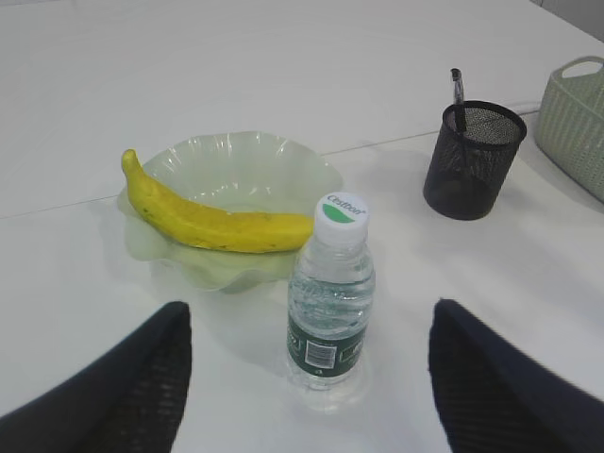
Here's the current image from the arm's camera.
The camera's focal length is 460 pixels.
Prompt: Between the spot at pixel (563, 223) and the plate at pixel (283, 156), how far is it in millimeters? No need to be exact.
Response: approximately 325 millimetres

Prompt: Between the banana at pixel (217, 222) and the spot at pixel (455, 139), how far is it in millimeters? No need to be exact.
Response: approximately 253 millimetres

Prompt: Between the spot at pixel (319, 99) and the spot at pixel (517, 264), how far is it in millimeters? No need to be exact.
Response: approximately 372 millimetres

